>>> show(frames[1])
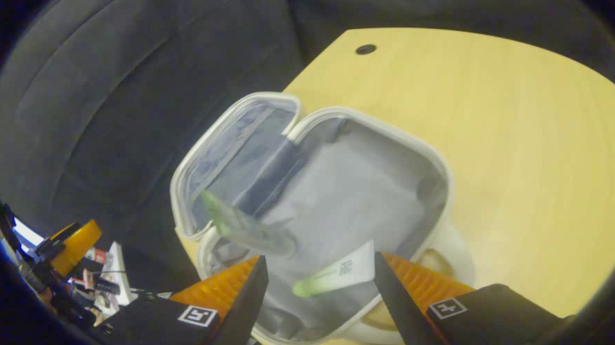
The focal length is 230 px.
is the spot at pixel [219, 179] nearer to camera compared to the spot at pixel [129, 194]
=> Yes
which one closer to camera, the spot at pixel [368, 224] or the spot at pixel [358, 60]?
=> The spot at pixel [368, 224]
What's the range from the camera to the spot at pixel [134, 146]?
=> 0.683 m
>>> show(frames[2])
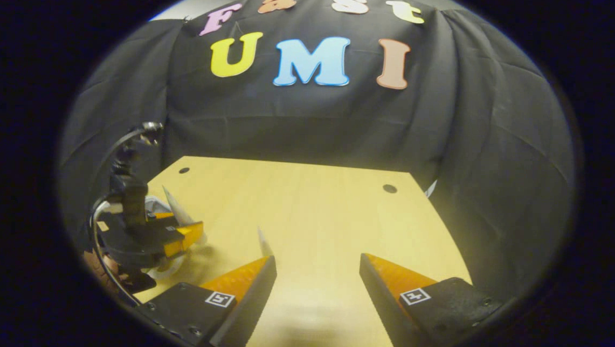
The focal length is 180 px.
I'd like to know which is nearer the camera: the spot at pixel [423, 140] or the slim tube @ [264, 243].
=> The slim tube @ [264, 243]
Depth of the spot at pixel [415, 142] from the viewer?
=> 0.716 m
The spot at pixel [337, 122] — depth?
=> 0.774 m
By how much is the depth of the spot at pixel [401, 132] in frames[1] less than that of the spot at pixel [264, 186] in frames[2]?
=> 0.306 m
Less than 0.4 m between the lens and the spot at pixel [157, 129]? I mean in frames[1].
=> No
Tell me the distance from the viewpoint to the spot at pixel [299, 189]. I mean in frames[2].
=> 0.539 m
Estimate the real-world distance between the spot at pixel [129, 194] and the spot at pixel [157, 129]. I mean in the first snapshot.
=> 0.344 m
